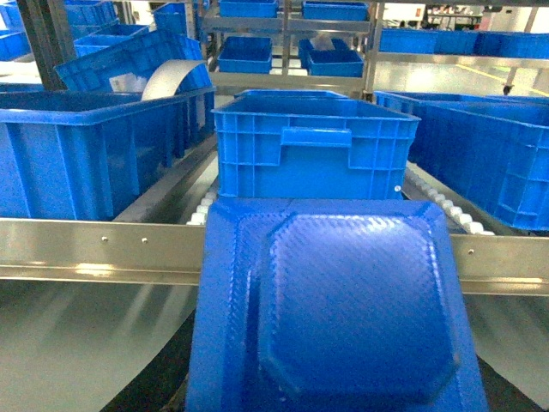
(1) i need the depth for the surface at (443, 171)
Solution: about 76.9 cm
(2) Point to a crate.
Solution: (312, 146)
(3) Tell me how far into the scene the surface at (104, 51) sits, measured from the camera.
Solution: about 86.5 cm
